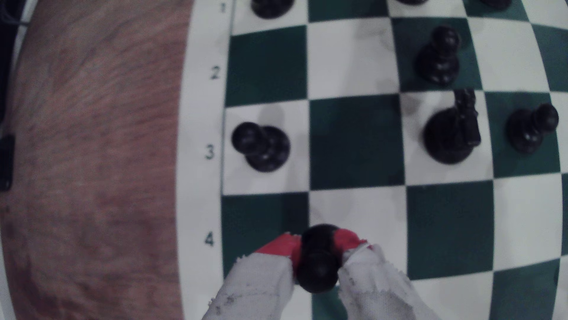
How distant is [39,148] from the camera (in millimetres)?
190

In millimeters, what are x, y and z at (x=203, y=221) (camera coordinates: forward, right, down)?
(151, -41, 23)

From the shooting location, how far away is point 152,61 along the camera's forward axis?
0.173 m

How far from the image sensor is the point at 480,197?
0.415 feet

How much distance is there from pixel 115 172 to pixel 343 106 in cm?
11.8

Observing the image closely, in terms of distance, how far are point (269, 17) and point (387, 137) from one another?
0.079 meters

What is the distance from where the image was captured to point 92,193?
17.0 cm

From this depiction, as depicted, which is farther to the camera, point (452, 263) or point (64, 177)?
point (64, 177)

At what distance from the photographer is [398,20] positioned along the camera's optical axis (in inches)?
5.72

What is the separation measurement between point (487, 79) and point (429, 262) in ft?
0.263

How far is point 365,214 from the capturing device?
13.6cm

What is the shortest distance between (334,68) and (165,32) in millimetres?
97

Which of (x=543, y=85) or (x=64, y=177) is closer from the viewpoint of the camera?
(x=543, y=85)

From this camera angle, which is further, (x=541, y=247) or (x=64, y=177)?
(x=64, y=177)

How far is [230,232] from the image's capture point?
0.148 m

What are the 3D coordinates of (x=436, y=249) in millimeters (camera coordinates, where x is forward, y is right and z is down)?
(128, 53, 31)

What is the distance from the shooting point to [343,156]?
0.465ft

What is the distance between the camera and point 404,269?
0.130 m

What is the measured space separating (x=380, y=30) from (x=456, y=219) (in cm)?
8.6

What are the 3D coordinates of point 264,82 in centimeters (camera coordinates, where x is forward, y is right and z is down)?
(15.5, -1.5, -3.7)

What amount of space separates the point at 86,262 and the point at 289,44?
158 millimetres
